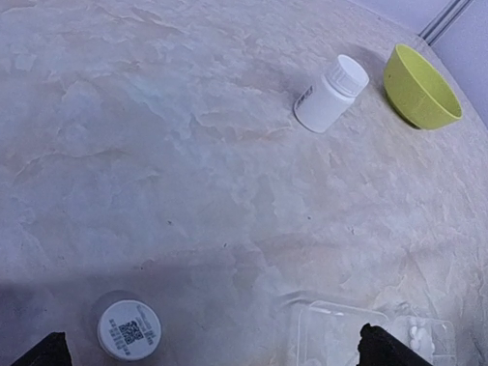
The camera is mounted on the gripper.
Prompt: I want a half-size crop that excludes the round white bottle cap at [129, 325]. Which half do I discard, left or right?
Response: Left

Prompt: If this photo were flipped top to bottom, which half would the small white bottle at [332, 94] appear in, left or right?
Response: Right

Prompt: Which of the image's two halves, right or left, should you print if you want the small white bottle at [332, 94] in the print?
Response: Right

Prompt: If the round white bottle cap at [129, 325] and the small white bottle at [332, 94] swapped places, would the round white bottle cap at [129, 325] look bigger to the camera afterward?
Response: No

